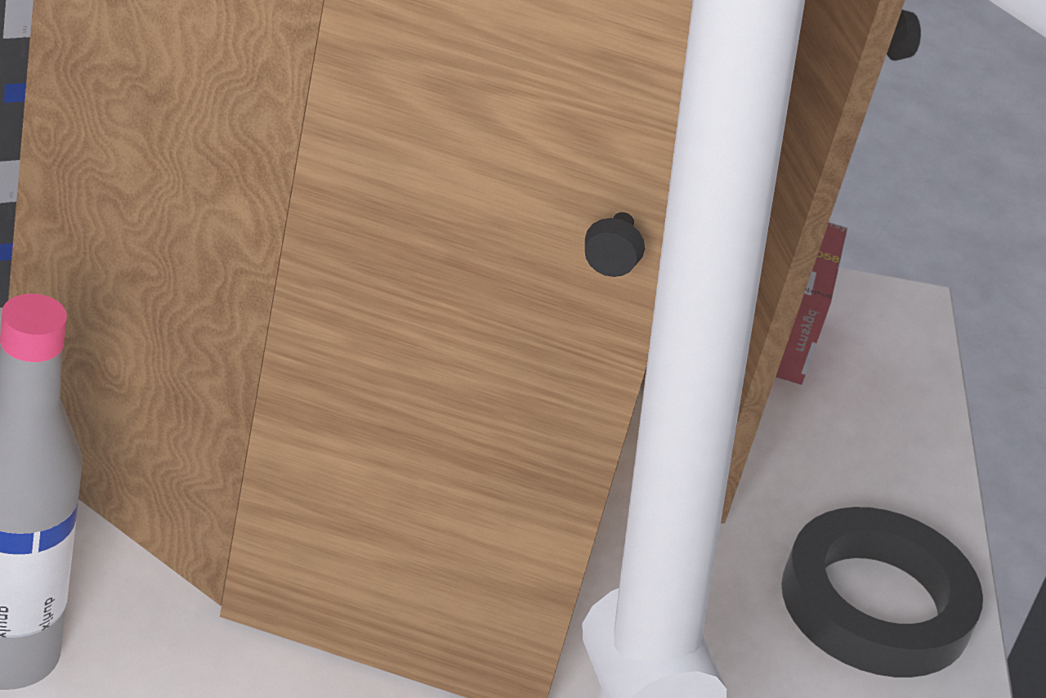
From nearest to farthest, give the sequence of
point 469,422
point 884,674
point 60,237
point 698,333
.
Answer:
1. point 698,333
2. point 469,422
3. point 60,237
4. point 884,674

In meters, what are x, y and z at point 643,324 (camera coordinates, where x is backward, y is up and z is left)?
(-1.171, 0.012, -0.057)

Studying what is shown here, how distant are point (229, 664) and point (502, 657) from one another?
14.8 centimetres

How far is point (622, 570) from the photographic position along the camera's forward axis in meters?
1.096

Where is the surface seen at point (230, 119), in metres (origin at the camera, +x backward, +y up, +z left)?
(-1.195, 0.110, 0.141)

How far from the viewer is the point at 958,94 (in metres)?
3.178

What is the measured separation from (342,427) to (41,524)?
0.157 meters

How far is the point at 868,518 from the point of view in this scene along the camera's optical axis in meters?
1.494

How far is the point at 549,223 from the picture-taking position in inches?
45.29

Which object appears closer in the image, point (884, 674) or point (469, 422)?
point (469, 422)

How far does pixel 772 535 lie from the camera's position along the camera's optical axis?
59.14 inches

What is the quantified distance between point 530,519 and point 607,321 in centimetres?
13.6

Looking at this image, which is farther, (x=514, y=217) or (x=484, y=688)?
(x=484, y=688)

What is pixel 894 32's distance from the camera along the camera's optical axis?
1307 mm

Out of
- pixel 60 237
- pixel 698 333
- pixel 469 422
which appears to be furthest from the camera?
pixel 60 237

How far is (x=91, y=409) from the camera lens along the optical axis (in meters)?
1.367

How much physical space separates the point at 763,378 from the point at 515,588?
0.220m

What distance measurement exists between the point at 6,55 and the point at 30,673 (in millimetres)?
352

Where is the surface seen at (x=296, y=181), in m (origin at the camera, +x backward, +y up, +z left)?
(-1.172, 0.079, 0.107)

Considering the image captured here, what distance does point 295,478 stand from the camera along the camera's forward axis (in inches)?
50.58

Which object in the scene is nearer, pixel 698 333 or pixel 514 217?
pixel 698 333

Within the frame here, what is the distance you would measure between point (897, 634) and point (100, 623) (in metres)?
0.450

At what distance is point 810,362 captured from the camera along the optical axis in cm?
163.9
